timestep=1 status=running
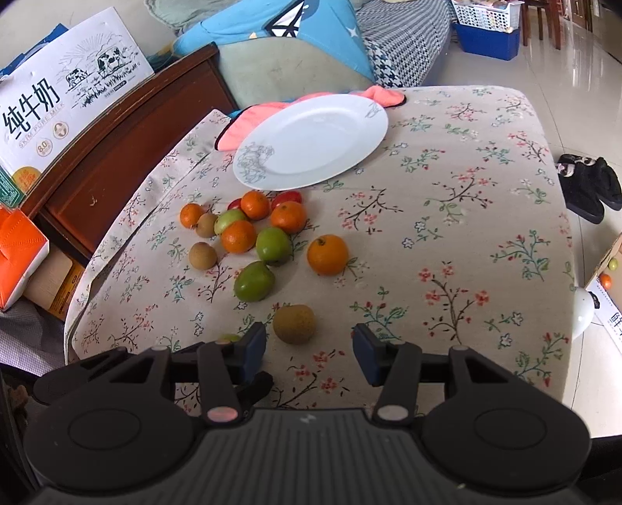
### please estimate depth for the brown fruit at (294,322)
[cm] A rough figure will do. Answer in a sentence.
The range from the camera to the brown fruit at (294,322) is 19 centimeters.

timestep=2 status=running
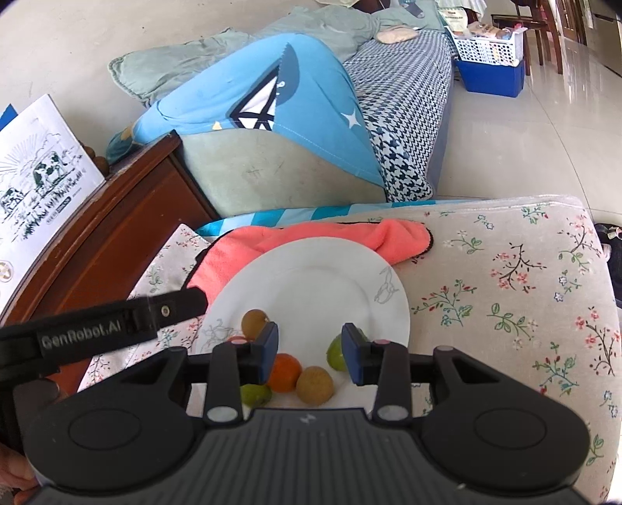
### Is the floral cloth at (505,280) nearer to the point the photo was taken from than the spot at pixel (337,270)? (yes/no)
yes

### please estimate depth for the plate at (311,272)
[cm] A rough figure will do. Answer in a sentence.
The distance between the lens and the plate at (311,272) is 29 centimeters.

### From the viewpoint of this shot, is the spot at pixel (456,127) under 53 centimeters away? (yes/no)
no

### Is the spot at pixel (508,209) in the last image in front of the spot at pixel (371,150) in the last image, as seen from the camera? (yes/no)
yes

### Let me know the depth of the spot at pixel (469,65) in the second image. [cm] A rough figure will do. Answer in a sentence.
The spot at pixel (469,65) in the second image is at a depth of 109 centimeters.

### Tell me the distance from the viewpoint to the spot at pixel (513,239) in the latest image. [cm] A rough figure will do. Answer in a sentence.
The camera is separated from the spot at pixel (513,239) in the latest image by 23 centimeters.

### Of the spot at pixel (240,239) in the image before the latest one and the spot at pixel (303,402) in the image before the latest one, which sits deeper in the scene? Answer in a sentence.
Of the spot at pixel (240,239) in the image before the latest one and the spot at pixel (303,402) in the image before the latest one, the more distant from the viewpoint is the spot at pixel (240,239) in the image before the latest one.

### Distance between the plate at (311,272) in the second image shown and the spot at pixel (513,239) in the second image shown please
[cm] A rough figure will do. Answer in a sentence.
In the real scene, the plate at (311,272) in the second image shown and the spot at pixel (513,239) in the second image shown are separated by 21 centimeters, point to point.

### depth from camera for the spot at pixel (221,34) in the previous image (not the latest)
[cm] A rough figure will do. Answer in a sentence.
The picture puts the spot at pixel (221,34) in the previous image (not the latest) at a depth of 44 centimeters.

